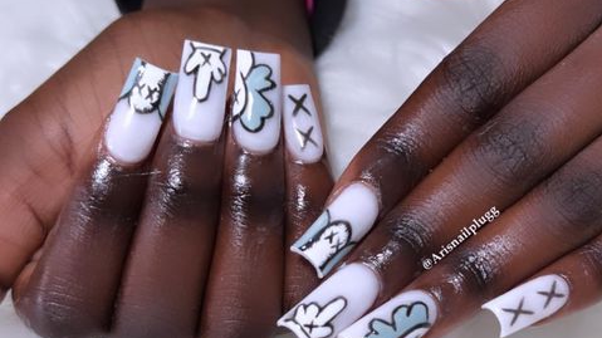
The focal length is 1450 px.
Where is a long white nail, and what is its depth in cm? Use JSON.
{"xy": [140, 112], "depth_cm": 33.0}
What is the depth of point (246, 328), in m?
0.33
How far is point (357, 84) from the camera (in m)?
0.40
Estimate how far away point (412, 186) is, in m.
0.33
